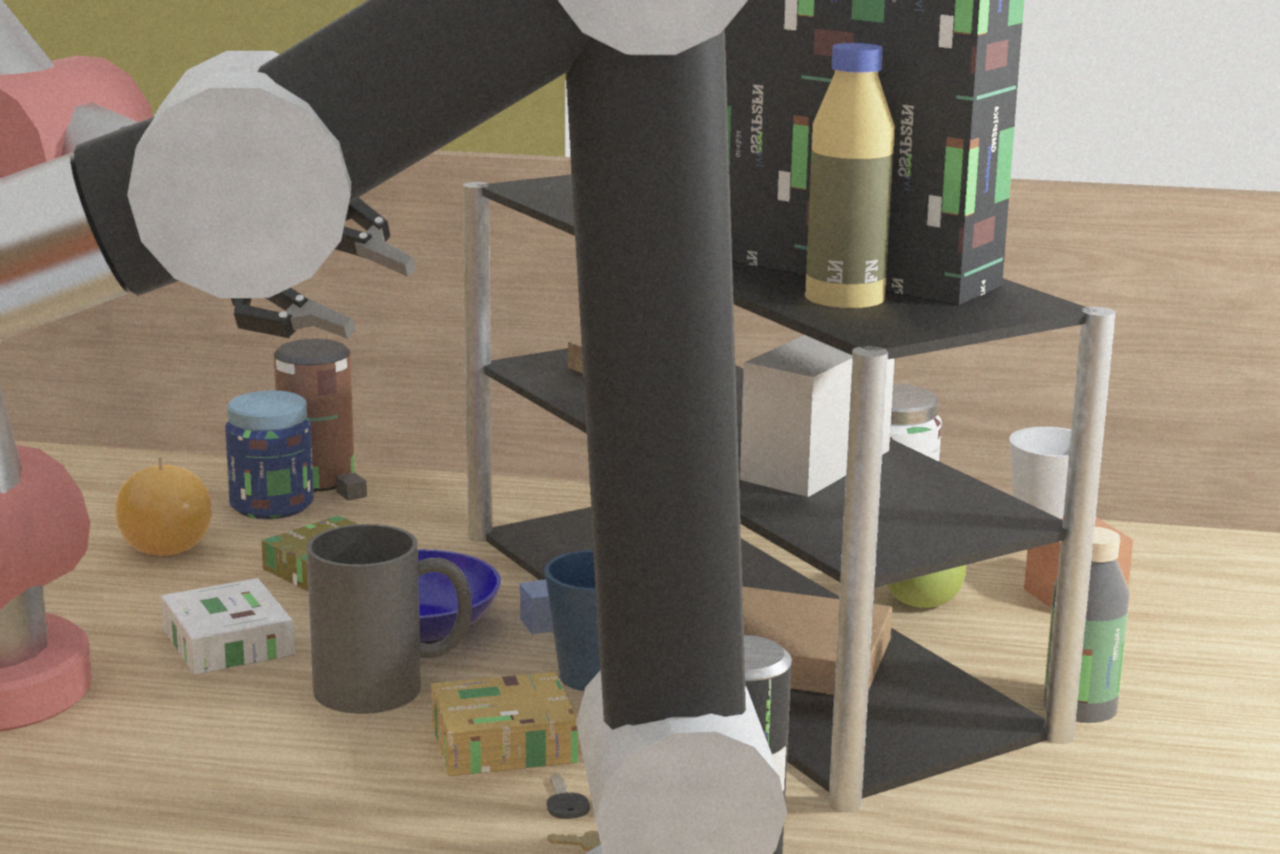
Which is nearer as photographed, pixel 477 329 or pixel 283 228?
pixel 283 228

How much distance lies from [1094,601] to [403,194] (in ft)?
3.059

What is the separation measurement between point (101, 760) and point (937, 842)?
53.5 cm

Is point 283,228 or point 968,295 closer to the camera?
point 283,228

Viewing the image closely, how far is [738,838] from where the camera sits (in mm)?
1026

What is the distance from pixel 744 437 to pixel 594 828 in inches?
11.36

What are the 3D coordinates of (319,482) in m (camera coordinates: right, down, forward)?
(-0.279, 0.048, 1.738)

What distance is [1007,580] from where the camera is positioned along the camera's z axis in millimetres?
1585

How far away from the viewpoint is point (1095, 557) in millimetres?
1329

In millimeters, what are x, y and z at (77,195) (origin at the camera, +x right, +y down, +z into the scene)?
(-257, -106, 912)

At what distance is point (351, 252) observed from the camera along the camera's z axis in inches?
46.53

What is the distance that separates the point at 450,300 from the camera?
2033 mm

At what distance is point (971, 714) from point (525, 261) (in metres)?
0.820

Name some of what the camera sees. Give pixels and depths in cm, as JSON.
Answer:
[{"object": "block", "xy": [799, 416], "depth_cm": 131.9}, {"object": "can", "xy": [324, 400], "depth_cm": 171.6}]

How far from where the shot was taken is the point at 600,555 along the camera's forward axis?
1.010 m

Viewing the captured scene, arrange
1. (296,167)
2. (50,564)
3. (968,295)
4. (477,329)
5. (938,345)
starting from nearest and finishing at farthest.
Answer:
(296,167), (938,345), (968,295), (50,564), (477,329)

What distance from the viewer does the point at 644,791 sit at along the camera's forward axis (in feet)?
3.315

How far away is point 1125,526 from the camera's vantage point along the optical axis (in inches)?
66.80
